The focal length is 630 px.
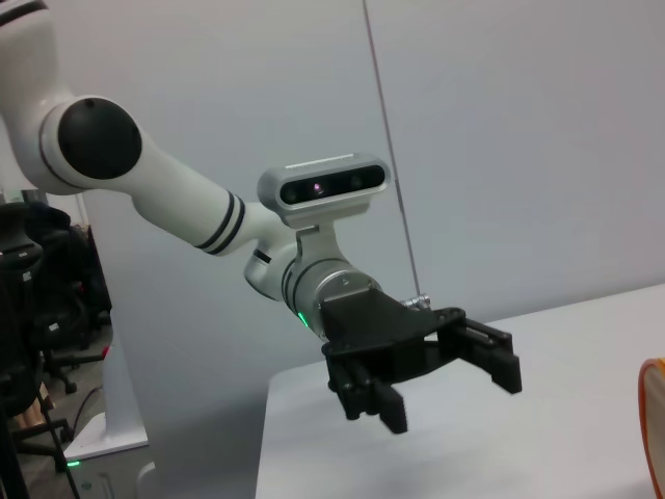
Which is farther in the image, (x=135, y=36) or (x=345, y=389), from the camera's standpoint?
(x=135, y=36)

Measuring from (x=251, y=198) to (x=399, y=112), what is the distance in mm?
239

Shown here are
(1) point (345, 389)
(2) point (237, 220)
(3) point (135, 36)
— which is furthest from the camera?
(3) point (135, 36)

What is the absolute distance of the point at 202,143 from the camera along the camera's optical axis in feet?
2.868

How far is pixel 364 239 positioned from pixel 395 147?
0.139m

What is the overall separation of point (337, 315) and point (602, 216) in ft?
1.945

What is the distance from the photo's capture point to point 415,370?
448 mm

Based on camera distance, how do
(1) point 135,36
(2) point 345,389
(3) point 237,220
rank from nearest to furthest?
(2) point 345,389 < (3) point 237,220 < (1) point 135,36

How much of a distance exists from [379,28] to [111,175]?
0.487 meters

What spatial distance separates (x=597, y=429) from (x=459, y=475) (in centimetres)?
14.5

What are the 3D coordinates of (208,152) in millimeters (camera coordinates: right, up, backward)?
(-182, 137, -877)

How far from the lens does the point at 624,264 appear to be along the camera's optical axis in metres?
0.941

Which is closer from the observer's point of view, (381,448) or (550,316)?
(381,448)

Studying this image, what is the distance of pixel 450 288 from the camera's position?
93.4cm

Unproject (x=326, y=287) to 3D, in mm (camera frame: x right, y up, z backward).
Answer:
(-11, -30, -520)

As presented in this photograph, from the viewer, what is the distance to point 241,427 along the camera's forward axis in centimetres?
94.9

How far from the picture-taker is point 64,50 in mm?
837

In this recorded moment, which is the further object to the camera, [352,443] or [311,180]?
[352,443]

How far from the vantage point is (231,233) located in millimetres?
585

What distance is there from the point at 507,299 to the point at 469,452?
1.216ft

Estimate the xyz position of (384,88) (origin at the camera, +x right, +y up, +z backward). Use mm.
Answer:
(63, 224, -872)

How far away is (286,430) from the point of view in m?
0.740

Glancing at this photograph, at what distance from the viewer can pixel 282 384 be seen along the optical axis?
0.881 metres
